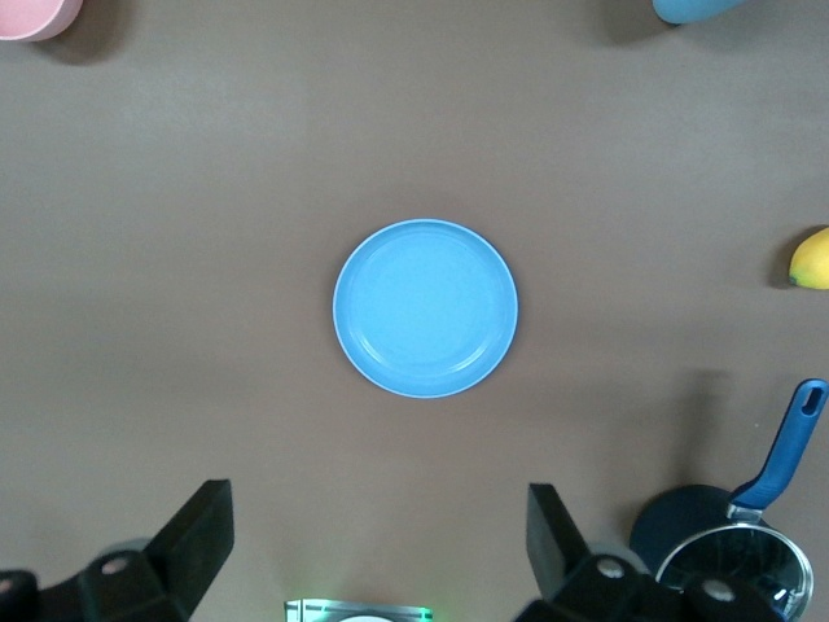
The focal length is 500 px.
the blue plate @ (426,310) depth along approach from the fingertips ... 0.404 metres
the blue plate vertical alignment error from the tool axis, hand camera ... Up by 0.016 metres
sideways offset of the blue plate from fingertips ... Right by 0.025 metres
